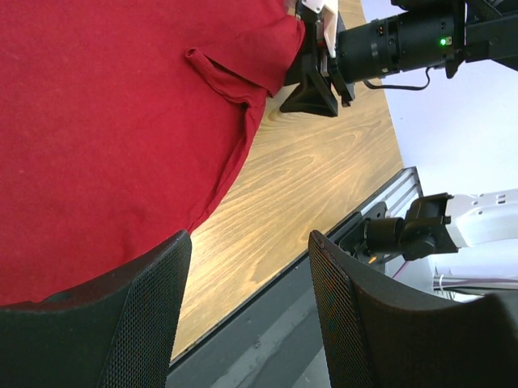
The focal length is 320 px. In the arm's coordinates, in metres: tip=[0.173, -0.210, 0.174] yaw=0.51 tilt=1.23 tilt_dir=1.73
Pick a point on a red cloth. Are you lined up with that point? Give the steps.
Red cloth: pixel (125, 145)
Where the gripper would land if it went straight down: (118, 249)
Offset right in the image ≈ -0.003 m
Offset up in the image ≈ 0.089 m
Image right, in the arm's axes = (cos(yaw), sin(yaw)) = (cos(0.51), sin(0.51)) = (0.873, 0.488)
Image up, in the arm's axes = (-sin(yaw), cos(yaw)) = (-0.488, 0.873)
Move = offset right · image right + offset up · image up = -0.003 · (0.873, 0.488) + 0.089 · (-0.488, 0.873) = (-0.046, 0.076) m
Goal = tip + move = (0.173, -0.210) + (-0.046, 0.076) = (0.127, -0.134) m
Length of the move = √((-0.046)² + 0.076²) = 0.089 m
Lined up (within 0.02 m)? 0.089 ≥ 0.02, so no
